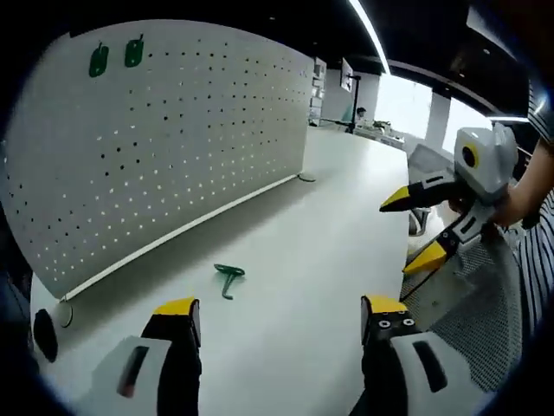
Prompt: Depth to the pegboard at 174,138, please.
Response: 9.0 inches.

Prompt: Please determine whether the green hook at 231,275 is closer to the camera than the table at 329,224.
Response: Yes.

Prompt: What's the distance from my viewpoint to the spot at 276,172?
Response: 18.6 inches.

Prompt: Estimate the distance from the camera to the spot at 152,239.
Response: 10.3 inches.

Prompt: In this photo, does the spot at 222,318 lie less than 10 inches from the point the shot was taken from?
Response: Yes.

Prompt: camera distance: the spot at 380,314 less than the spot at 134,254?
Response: Yes.

